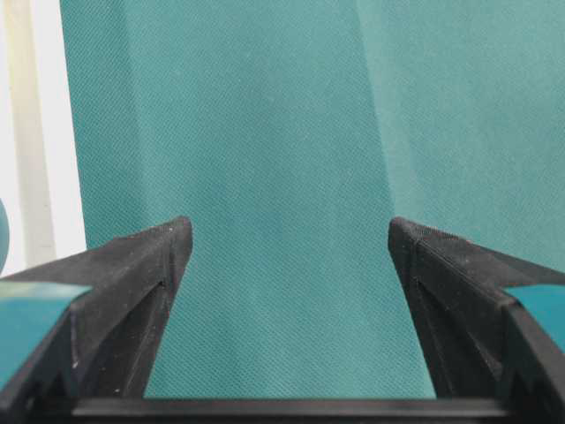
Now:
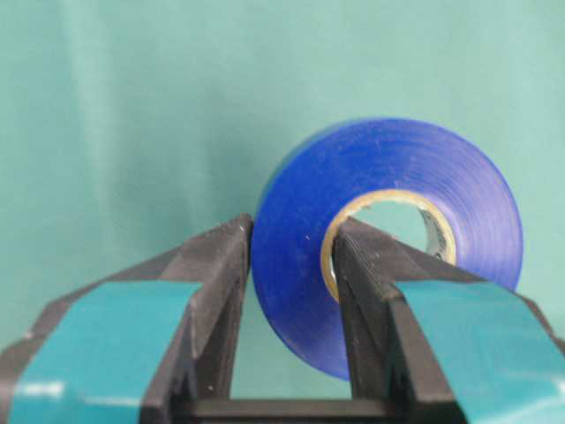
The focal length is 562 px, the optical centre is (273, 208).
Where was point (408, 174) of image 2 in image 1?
out of view
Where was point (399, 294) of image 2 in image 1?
on the gripper
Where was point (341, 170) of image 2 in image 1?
out of view
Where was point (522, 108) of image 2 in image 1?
out of view
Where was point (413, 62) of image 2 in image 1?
out of view
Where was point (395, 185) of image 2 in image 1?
out of view
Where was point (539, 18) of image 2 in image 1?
out of view
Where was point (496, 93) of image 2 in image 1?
out of view
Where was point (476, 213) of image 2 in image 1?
out of view
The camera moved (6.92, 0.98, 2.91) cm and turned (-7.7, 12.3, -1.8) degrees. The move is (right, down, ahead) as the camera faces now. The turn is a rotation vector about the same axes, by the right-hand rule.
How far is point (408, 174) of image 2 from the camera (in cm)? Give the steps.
Same point in image 1: out of view, so can't triangulate
Estimated depth ≈ 13.8 cm
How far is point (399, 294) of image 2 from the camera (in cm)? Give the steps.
Same point in image 1: it moves with the camera, so can't triangulate
Estimated depth ≈ 8.7 cm
